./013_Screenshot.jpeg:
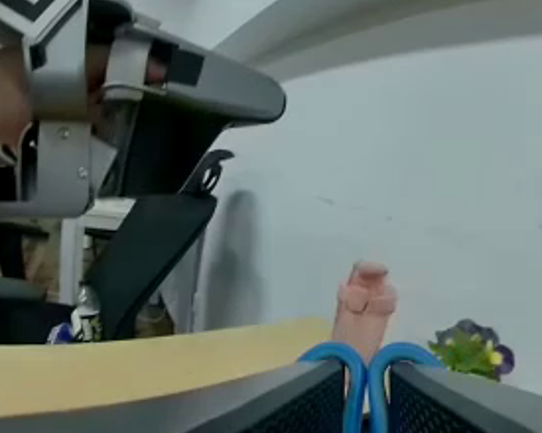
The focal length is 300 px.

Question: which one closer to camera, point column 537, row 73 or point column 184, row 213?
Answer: point column 537, row 73

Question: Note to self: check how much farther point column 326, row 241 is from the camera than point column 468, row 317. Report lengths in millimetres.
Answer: about 306mm

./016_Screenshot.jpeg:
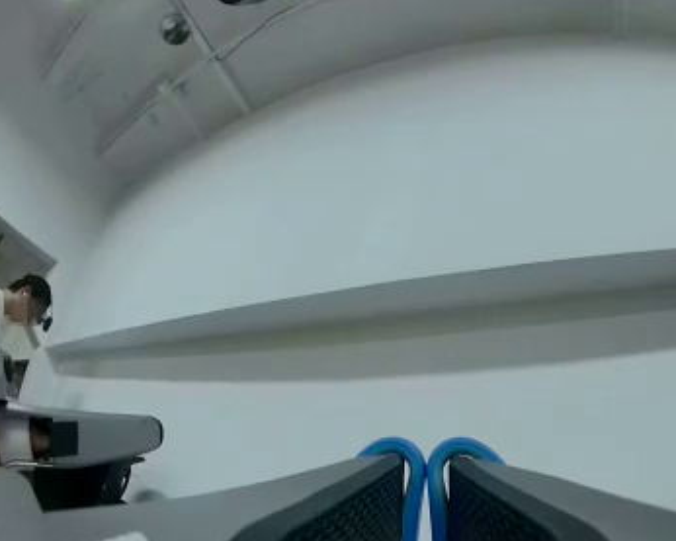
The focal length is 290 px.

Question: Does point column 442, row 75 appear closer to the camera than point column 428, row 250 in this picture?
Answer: no

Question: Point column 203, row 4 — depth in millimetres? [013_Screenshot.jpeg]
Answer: about 1690mm

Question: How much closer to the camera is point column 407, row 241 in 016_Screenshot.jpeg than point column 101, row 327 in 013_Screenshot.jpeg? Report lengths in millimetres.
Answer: 151mm

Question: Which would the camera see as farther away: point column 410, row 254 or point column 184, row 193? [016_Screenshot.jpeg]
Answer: point column 184, row 193

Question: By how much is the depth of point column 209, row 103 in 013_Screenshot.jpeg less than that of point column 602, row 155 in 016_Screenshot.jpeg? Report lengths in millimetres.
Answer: 372mm

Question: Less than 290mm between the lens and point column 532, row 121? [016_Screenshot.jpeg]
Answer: no

